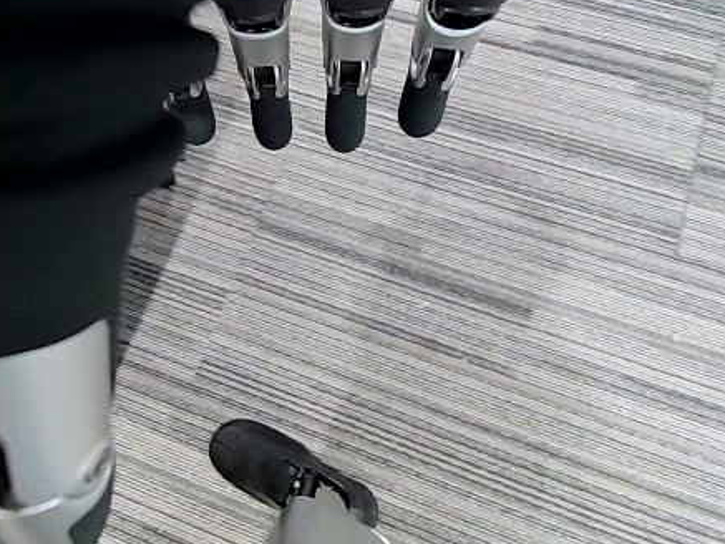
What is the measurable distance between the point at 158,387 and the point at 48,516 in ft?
1.667

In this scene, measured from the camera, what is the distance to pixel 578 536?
1.778 feet

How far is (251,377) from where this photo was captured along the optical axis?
0.554 metres

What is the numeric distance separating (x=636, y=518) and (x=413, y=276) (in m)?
0.318

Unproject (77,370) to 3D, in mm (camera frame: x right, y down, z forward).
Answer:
(-38, 13, 67)

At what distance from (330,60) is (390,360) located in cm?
45.1

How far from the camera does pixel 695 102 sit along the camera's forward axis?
655 millimetres

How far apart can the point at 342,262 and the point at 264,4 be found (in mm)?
486

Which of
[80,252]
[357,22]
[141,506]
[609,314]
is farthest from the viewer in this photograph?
[609,314]

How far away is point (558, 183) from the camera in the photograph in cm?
62.5

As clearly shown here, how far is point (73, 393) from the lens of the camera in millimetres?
68

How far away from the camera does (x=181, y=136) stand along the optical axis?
61mm

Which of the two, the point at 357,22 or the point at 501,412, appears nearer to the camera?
the point at 357,22

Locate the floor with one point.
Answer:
(661, 272)

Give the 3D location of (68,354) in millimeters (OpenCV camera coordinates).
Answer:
(-38, 11, 64)

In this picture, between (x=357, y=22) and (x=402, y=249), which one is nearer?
(x=357, y=22)

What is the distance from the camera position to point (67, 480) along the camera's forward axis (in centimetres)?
7.4

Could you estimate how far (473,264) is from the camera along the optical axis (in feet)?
1.961
